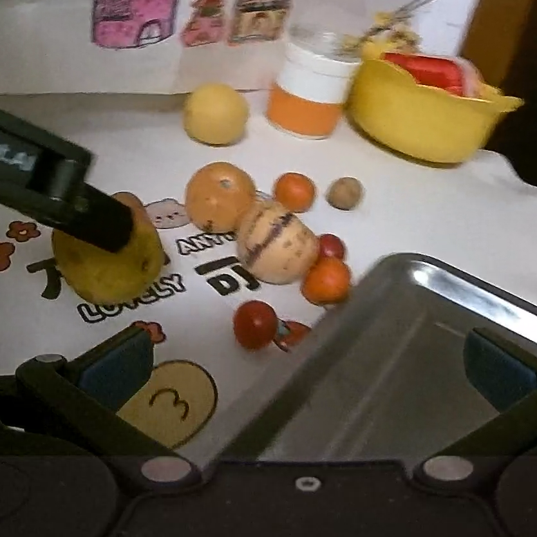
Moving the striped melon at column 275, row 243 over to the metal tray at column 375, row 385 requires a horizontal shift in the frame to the right.
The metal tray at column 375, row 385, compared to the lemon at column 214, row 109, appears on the right side in the image.
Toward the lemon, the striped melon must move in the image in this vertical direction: up.
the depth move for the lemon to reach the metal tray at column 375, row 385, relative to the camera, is closer
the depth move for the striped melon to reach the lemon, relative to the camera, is farther
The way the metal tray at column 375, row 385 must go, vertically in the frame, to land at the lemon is up.
